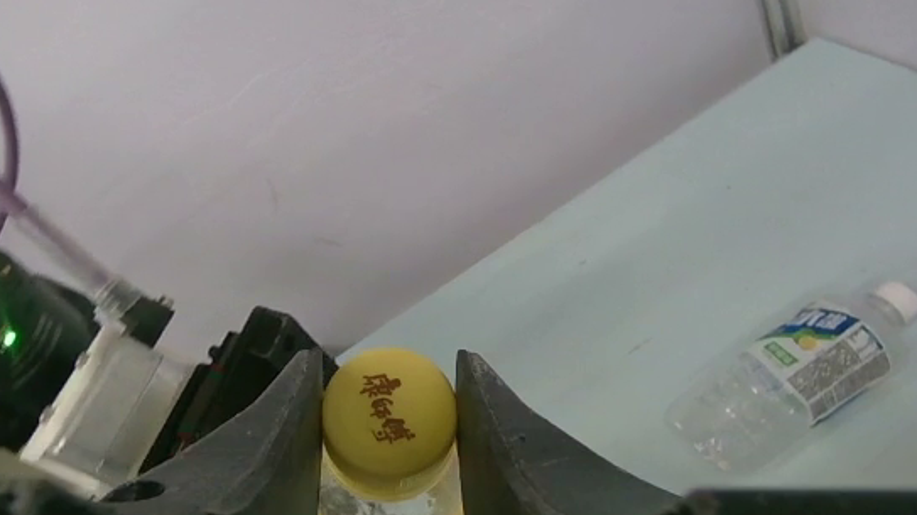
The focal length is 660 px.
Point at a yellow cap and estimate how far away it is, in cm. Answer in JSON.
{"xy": [387, 402], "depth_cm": 13.4}
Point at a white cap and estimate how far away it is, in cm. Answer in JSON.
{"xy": [894, 292], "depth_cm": 48.5}
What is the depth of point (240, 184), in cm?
76.7
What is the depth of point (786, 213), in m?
0.64
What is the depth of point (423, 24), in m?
0.71
